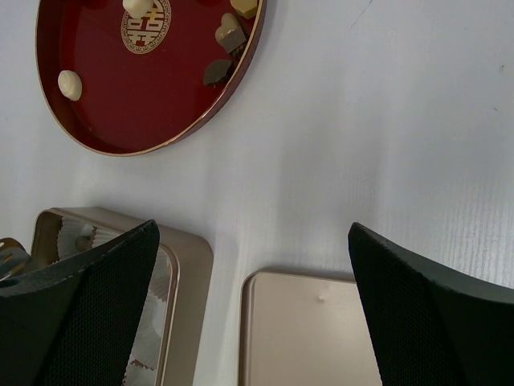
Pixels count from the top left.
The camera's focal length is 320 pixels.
If the cream round chocolate at pixel [68, 80] rolls and bumps the small brown chocolate at pixel [220, 70], does the small brown chocolate at pixel [220, 70] get pushed right or left as the camera sees it? Answer in JSON.
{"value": "right"}
If this photo were flipped left-to-right, would the small brown chocolate at pixel [220, 70] appear to the right or left of the cream round chocolate at pixel [68, 80]? Answer in JSON.
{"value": "left"}
Dragging the red plate at pixel [145, 98] to the right in the image: toward the centre or away from the centre? Answer in JSON.
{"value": "toward the centre"}
